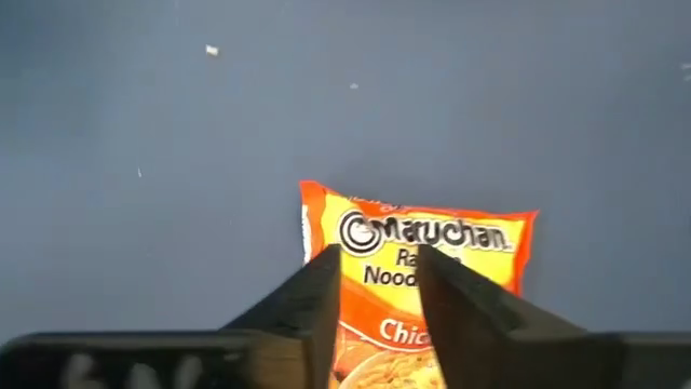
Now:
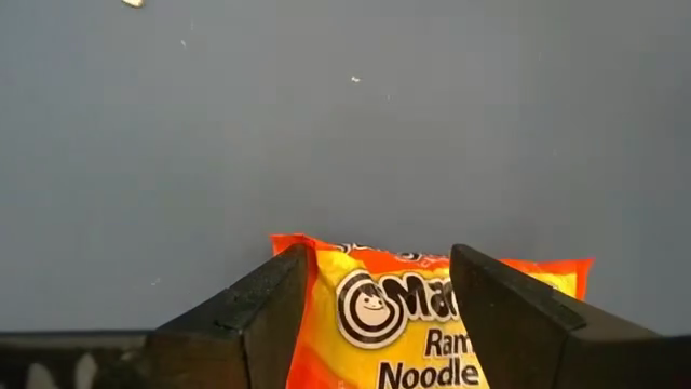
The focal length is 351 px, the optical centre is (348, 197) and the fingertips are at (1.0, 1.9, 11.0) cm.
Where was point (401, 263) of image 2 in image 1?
[384, 210]
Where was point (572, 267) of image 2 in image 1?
[522, 216]
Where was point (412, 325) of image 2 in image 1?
[387, 245]
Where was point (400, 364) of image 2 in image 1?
[378, 267]
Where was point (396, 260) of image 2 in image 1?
[382, 209]
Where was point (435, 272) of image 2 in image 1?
[408, 215]
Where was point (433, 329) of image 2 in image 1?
[402, 248]
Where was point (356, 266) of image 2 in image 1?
[353, 206]
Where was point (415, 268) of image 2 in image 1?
[394, 213]
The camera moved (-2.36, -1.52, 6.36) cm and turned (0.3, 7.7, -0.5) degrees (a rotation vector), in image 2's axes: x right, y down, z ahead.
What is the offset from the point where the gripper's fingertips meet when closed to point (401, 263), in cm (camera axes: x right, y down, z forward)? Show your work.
Same point in image 1: (384, 210)
Lens distortion: small
With the camera's turn undone = (384, 210) rotated by (-0.3, -7.7, 0.5) degrees = (337, 212)
Disparity in x = 337 - 401 = -64 px
Pixels from centre = 337 - 348 = -11 px
Depth = (focal length * move right - pixels from centre * move ahead) / disparity = (351 * (-2.36) - (-11) * 6.36) / (-64) = (-828.36 - (-69.96)) / (-64) = -758.4 / (-64) = 11.8 cm
Right of the camera = (x - centre x) * depth / focal length = (401 - 348) * 11.8 / 351 = 1.8 cm
Down from the camera = (y - centre y) * depth / focal length = (263 - 197) * 11.8 / 351 = 2.2 cm
Offset = (right, down, depth) - fingertips = (1.8, 2.2, 11.8) - (1.0, 1.9, 11.0) = (0.8, 0.3, 0.8) cm
Is that point where the fingertips would close? maybe
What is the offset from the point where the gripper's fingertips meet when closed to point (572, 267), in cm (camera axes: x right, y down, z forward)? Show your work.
Same point in image 1: (522, 216)
Lens distortion: small
With the camera's turn undone = (522, 216) rotated by (-0.3, -7.7, 0.5) degrees = (466, 218)
Disparity in x = 466 - 572 = -106 px
Pixels from centre = 466 - 348 = 118 px
Depth = (focal length * move right - pixels from centre * move ahead) / disparity = (351 * (-2.36) - 118 * 6.36) / (-106) = (-828.36 - 750.48) / (-106) = -1578.84 / (-106) = 14.9 cm
Right of the camera = (x - centre x) * depth / focal length = (572 - 348) * 14.9 / 351 = 9.5 cm
Down from the camera = (y - centre y) * depth / focal length = (267 - 197) * 14.9 / 351 = 3.0 cm
Offset = (right, down, depth) - fingertips = (9.5, 3.0, 14.9) - (1.0, 1.9, 11.0) = (8.5, 1.1, 3.9) cm
Is that point where the fingertips would close? no
